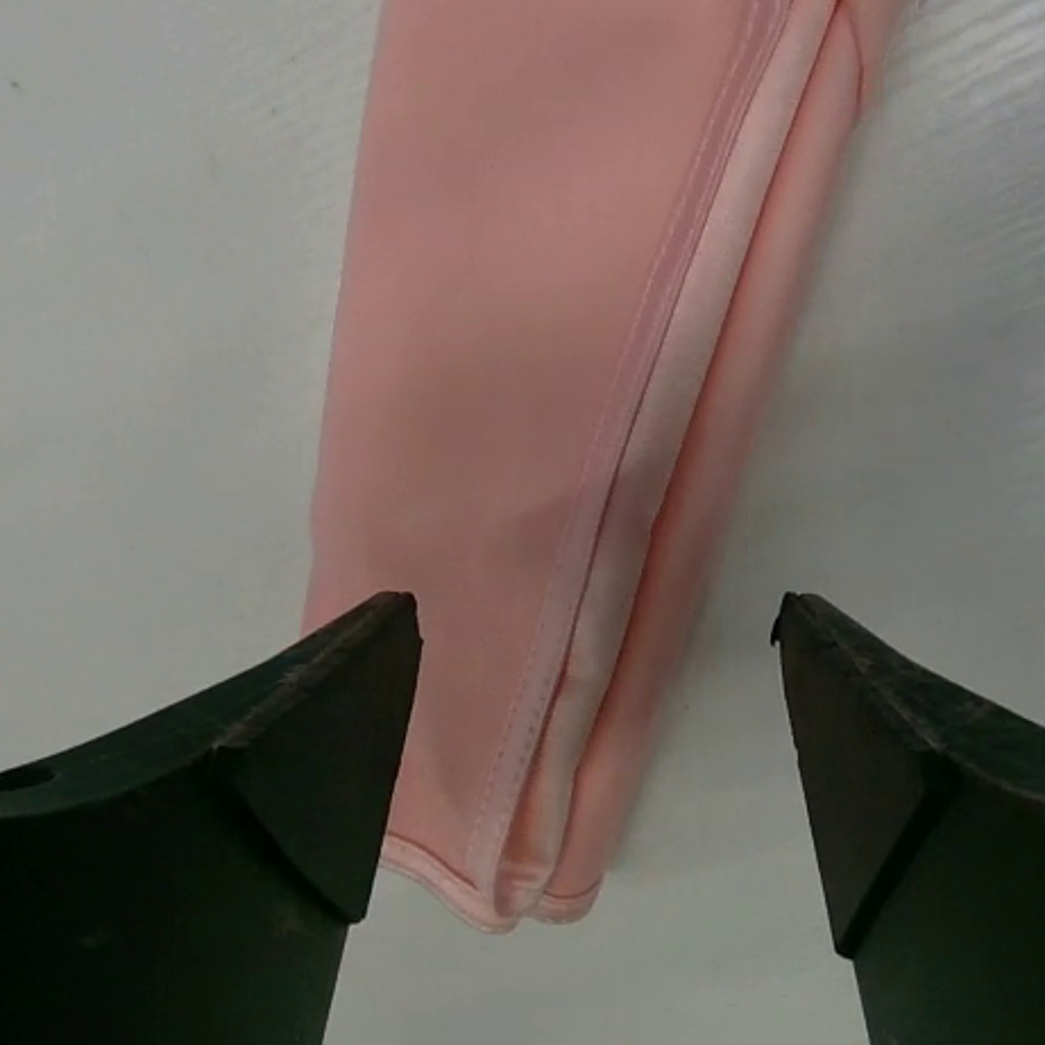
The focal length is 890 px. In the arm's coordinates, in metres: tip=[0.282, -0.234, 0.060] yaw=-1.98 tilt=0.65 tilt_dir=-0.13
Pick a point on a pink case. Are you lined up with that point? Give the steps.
Pink case: at (604, 148)
Going straight down, the gripper lands at: (637, 552)
Gap right in the image ~ -0.007 m
Gap up in the image ~ 0.078 m
Image right, in the arm's axes = (cos(yaw), sin(yaw)) = (cos(-1.98), sin(-1.98)) = (-0.398, -0.917)
Image up, in the arm's axes = (-sin(yaw), cos(yaw)) = (0.917, -0.398)
Move = gap right * image right + gap up * image up = -0.007 * (-0.398, -0.917) + 0.078 * (0.917, -0.398) = (0.074, -0.025) m
New position = tip + move = (0.282, -0.234) + (0.074, -0.025) = (0.356, -0.259) m
Length of the move = sqrt(0.074**2 + (-0.025)**2) = 0.078 m
Lined up (within 0.02 m)? 0.078 >= 0.02, so no
